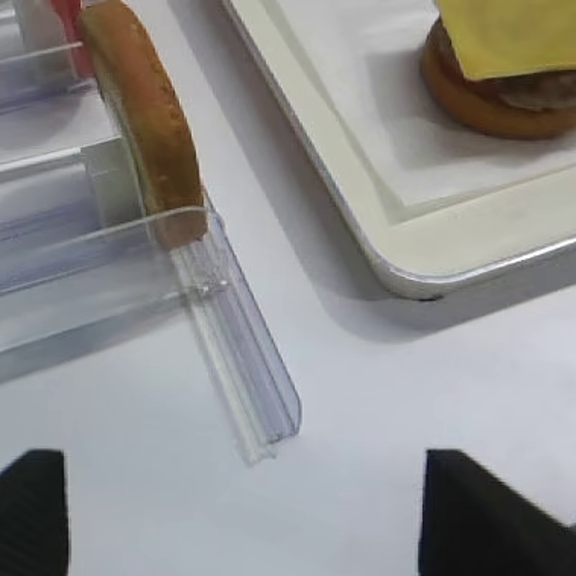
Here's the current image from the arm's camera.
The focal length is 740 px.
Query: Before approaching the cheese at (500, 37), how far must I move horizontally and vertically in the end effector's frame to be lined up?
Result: 119 mm to the right / 69 mm up
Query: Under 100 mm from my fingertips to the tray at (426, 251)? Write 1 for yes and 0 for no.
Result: 0
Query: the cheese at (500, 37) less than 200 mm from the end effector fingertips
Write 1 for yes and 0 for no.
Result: 0
